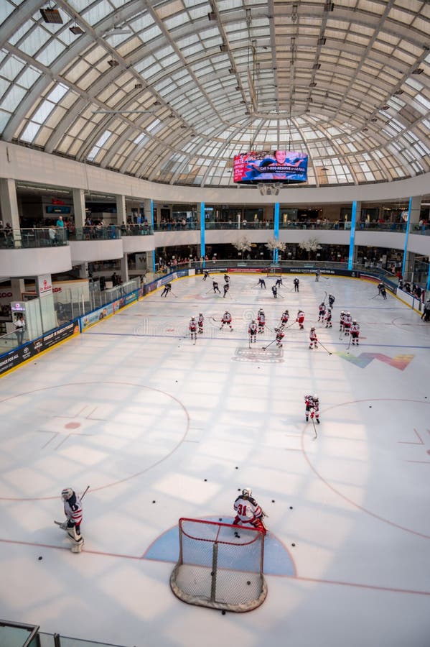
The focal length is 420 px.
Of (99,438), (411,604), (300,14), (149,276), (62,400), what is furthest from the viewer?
(149,276)

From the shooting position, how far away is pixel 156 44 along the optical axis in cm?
2106

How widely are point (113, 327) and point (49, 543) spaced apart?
52.6 feet

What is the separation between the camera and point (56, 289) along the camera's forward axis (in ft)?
82.8

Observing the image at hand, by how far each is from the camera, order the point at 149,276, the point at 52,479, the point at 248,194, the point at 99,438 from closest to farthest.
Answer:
the point at 52,479 < the point at 99,438 < the point at 149,276 < the point at 248,194

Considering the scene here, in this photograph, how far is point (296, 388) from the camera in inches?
578

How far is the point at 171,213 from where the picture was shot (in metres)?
52.8

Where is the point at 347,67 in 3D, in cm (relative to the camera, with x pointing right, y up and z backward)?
(819, 1575, -2617)

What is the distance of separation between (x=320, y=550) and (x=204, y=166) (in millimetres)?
45294

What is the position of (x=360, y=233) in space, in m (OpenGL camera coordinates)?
(15.19, 9.32, -44.22)

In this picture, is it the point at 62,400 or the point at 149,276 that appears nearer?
the point at 62,400

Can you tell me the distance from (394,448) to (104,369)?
1079 centimetres

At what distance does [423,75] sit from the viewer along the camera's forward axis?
72.6ft

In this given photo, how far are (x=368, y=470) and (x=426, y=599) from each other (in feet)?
11.5

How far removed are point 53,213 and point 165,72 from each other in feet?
57.1

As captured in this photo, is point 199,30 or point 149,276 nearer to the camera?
point 199,30

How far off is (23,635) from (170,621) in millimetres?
2426

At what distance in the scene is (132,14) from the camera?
58.1 ft

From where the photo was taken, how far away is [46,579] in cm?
682

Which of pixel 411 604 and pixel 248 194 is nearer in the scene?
pixel 411 604

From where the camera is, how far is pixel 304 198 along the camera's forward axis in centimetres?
4766

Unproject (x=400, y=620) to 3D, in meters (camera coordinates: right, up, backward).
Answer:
(2.65, -4.23, -6.05)

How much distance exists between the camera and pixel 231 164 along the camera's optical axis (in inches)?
1876
